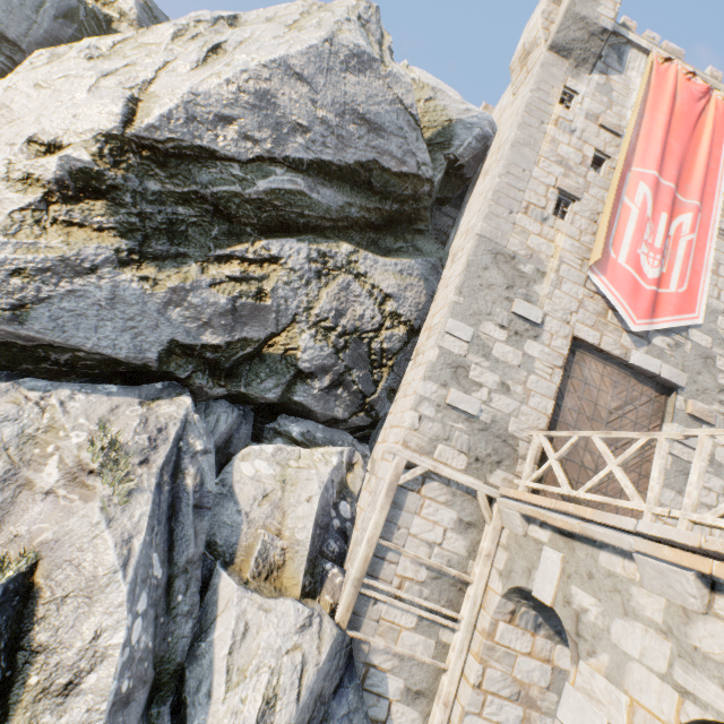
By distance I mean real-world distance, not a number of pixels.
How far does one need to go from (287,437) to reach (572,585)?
5932 millimetres

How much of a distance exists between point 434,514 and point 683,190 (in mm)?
11098

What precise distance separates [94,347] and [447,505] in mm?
7135

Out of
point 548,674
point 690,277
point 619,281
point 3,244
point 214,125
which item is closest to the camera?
point 3,244

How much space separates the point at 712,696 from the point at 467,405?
16.0 feet

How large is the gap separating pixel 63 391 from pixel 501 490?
26.7 feet

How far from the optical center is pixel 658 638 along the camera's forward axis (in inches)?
154

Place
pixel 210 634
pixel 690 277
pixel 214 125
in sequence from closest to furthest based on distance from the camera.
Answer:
1. pixel 210 634
2. pixel 214 125
3. pixel 690 277

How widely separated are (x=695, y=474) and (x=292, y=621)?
5.67 metres

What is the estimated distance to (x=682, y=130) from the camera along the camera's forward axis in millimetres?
10273

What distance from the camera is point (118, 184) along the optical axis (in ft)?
21.8

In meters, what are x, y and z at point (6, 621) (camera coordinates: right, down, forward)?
(-4.01, 2.92, 4.08)

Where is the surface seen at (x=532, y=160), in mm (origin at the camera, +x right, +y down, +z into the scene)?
(4376, -5190, 9305)

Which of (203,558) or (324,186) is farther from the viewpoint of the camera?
(324,186)

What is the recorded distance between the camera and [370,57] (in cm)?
959

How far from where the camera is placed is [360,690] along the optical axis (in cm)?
627

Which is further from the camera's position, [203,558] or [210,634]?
[203,558]

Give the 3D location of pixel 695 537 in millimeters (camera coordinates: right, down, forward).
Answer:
(3431, 1812, 3729)

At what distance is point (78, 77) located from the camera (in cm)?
791

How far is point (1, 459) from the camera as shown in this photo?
525cm

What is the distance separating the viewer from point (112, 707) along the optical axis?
3990 mm

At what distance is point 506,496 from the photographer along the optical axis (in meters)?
7.16

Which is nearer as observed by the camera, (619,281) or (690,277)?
(619,281)
